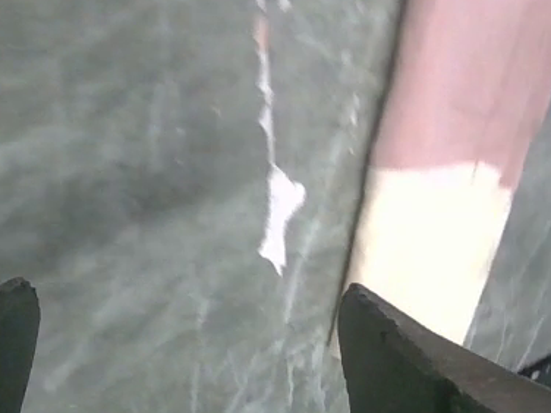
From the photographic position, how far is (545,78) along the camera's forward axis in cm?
27.0

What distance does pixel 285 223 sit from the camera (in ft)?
0.733

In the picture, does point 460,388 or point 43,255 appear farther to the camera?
point 43,255

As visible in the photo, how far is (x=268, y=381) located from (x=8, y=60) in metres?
0.148

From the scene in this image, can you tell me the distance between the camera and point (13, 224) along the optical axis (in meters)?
0.169

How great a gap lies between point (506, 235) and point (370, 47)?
12.4 cm

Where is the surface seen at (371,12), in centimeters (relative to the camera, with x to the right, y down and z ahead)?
(3.2, -6.6, 22.1)

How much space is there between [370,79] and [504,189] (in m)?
0.084

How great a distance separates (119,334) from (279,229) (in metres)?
0.066

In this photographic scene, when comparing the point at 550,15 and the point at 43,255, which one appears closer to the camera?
the point at 43,255

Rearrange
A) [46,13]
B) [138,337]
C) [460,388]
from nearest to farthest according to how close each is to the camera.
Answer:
1. [460,388]
2. [46,13]
3. [138,337]

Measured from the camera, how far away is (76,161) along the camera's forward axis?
0.175 metres

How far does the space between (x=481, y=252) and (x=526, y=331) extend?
0.086 meters

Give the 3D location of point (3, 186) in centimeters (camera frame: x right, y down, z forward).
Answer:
(-7.4, -0.5, 16.4)

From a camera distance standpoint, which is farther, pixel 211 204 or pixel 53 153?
pixel 211 204

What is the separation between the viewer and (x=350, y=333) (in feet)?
0.445

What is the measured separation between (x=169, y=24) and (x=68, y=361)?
106 mm

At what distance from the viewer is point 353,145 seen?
232mm

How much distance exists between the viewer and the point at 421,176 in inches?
9.29

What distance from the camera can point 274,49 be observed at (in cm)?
20.2

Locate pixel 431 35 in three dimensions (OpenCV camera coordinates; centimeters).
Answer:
(5.3, -5.8, 22.3)

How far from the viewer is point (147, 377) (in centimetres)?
20.7

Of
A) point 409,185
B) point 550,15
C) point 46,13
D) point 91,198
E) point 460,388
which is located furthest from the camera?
point 550,15
